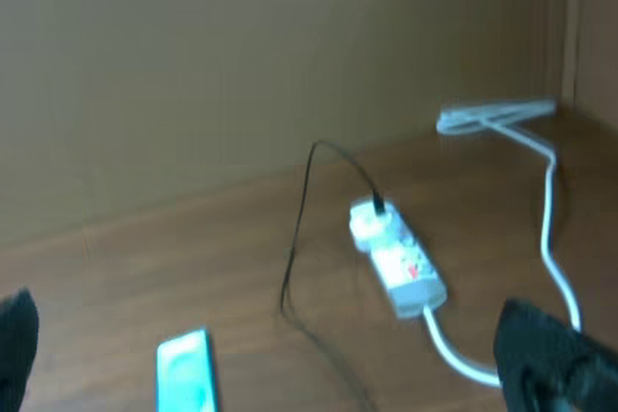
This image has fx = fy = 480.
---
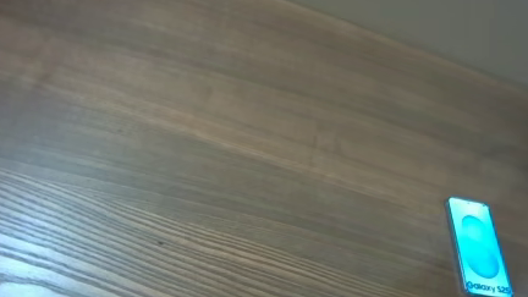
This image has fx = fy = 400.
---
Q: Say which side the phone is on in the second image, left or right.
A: right
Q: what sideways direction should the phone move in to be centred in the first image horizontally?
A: right
